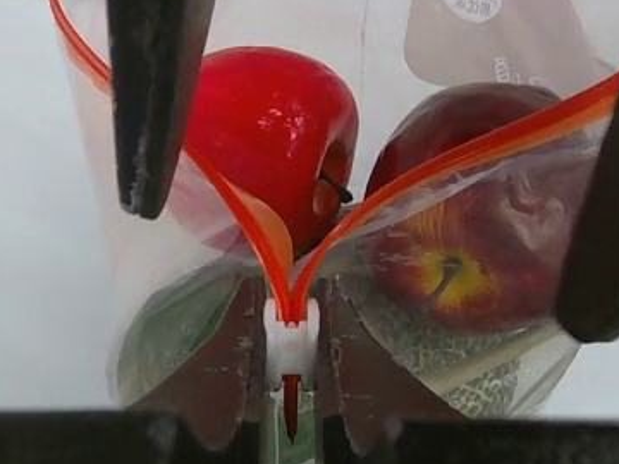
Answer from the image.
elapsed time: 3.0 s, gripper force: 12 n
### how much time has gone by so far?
3.0 seconds have gone by.

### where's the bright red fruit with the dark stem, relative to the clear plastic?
inside the clear bag

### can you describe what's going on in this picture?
a gripper is reaching toward a clear plastic zip bag with an orange-red seal and a white slider. inside the bag are a glossy red fruit, a darker red one with a yellow patch around its stem, and some greenish things lower down. the background is plain and pale.

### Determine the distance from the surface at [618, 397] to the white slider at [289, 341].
approx. 10.9 in

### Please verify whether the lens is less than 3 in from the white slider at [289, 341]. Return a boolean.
false

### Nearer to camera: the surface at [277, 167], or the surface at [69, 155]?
the surface at [277, 167]

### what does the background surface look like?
a plain, pale whitish surface

